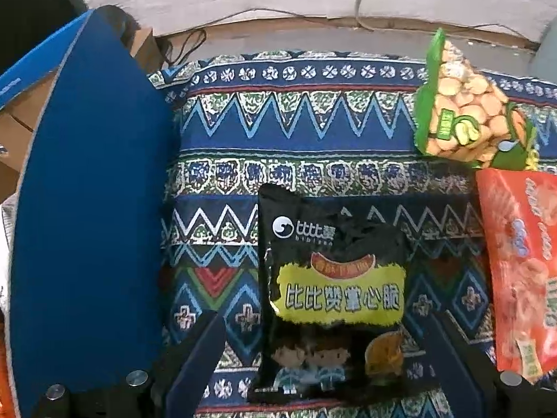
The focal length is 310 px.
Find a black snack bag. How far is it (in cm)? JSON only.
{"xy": [331, 272], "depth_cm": 15.0}
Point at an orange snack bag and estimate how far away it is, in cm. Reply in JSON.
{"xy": [527, 214], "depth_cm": 15.9}
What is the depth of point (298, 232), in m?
0.150
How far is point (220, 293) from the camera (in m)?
0.168
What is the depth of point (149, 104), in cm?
16.2
